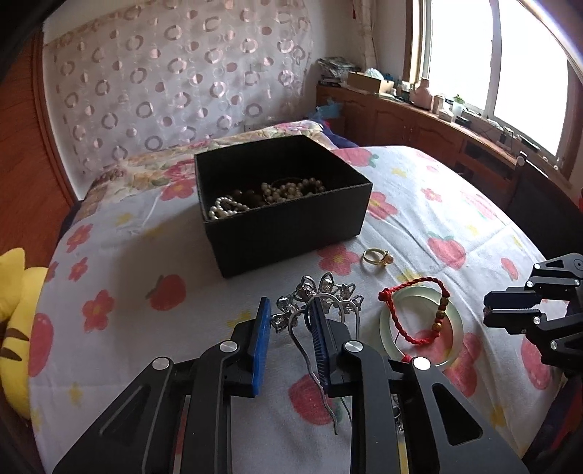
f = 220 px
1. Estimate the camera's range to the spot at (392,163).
32.3 centimeters
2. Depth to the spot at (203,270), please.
17.3 centimeters
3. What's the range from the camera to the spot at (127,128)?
128.3 centimeters
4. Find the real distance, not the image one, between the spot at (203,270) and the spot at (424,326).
17.9 centimeters
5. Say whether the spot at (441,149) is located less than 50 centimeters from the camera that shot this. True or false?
false
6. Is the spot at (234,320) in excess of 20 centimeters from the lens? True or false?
false
